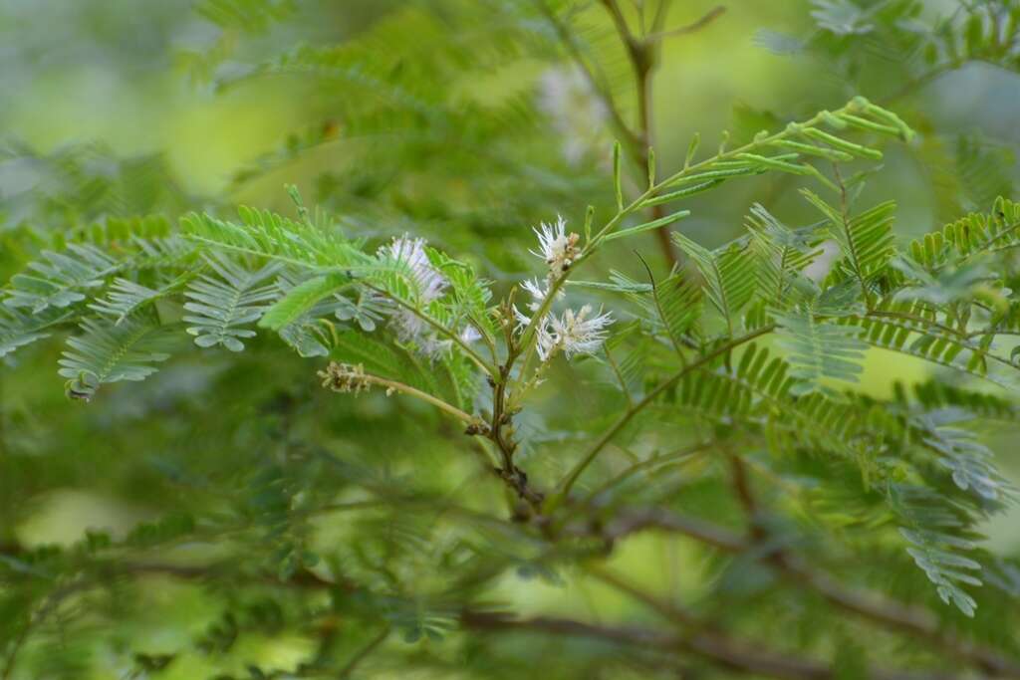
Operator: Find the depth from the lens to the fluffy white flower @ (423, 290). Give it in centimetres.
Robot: 31.5 centimetres
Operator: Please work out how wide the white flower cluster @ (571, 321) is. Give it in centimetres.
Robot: 2.0 centimetres
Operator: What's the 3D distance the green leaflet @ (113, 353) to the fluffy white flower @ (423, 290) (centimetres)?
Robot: 7.3 centimetres
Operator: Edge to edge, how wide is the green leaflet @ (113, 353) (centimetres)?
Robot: 1.4 centimetres
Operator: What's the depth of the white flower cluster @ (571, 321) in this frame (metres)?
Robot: 0.320 metres
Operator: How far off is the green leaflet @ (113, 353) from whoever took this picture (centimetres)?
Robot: 33.4 centimetres
